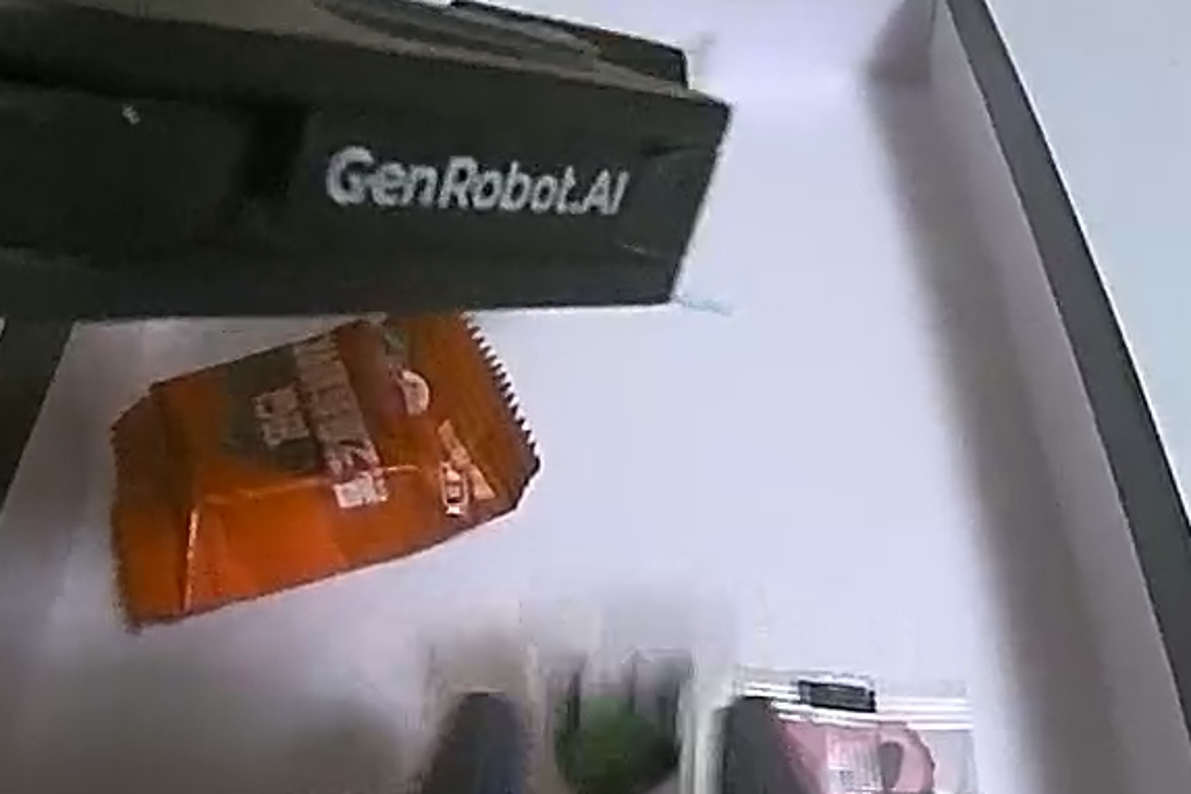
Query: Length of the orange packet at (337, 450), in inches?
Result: 2.5 inches
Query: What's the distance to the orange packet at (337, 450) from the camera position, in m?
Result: 0.224 meters
